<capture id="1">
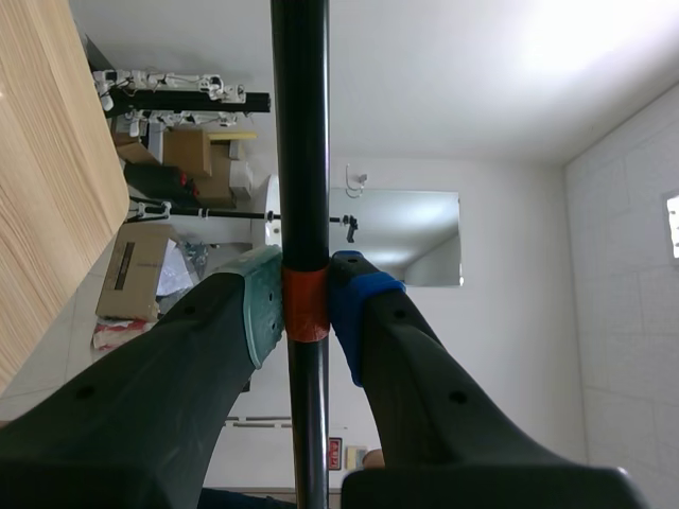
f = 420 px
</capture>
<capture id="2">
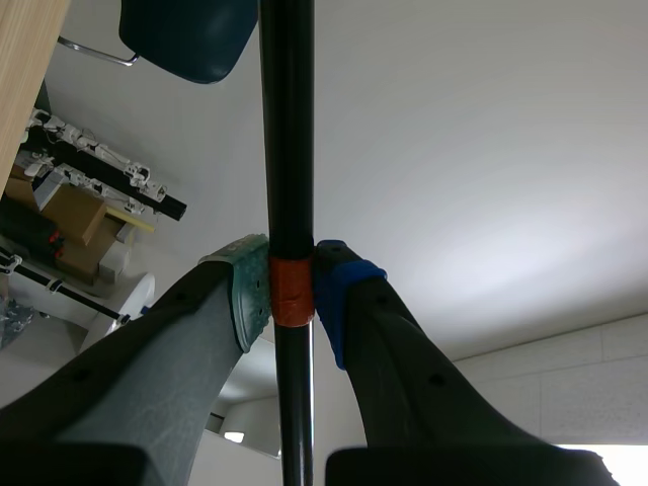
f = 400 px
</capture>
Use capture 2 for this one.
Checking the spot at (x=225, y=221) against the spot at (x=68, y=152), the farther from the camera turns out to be the spot at (x=225, y=221).
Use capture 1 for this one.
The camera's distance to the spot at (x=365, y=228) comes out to 279 centimetres.
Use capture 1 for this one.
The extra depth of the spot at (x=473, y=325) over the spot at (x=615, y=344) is 42 centimetres.
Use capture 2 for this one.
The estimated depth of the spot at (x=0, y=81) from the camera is 36 centimetres.
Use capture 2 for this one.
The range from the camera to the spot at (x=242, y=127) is 146 centimetres.
